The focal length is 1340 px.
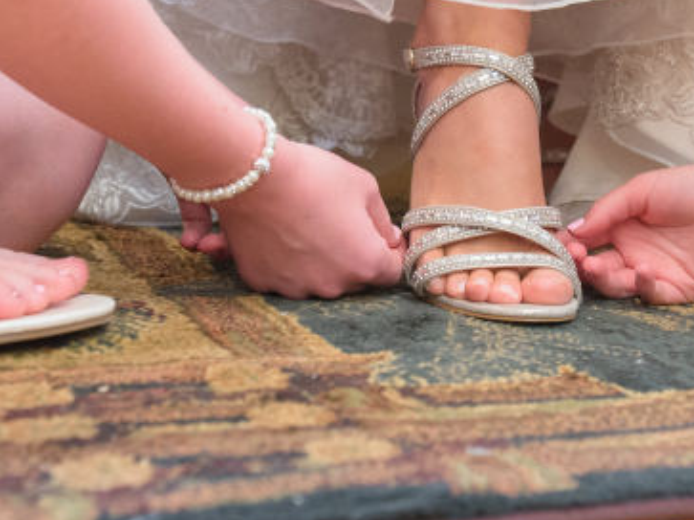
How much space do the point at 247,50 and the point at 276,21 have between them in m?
0.06

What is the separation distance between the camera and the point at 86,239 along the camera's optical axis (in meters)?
1.03

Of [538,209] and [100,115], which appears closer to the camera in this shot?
[100,115]

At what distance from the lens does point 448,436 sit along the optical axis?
1.95 feet

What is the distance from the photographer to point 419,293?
34.0 inches

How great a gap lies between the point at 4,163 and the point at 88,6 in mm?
263

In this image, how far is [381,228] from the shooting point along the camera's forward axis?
88 cm

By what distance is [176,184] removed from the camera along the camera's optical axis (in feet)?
2.69

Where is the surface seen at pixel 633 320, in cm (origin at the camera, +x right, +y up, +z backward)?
(18, -4, -84)

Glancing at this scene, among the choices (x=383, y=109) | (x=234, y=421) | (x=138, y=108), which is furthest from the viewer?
(x=383, y=109)

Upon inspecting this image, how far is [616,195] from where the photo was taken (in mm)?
892

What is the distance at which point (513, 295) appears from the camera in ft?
2.67

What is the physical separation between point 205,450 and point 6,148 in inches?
15.7

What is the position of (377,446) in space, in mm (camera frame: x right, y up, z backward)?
(13, -79, -576)

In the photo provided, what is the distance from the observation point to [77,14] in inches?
25.8

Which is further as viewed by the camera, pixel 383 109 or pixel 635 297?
pixel 383 109

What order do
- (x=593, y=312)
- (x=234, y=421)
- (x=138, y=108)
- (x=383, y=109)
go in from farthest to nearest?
(x=383, y=109), (x=593, y=312), (x=138, y=108), (x=234, y=421)

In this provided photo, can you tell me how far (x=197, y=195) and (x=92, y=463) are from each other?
296 mm

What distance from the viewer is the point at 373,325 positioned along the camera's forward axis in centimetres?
78

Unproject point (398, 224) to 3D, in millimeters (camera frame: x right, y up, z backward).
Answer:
(43, 29, -1097)

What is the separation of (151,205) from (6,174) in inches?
8.2

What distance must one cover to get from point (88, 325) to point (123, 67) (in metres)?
0.15

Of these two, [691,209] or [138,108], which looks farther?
[691,209]
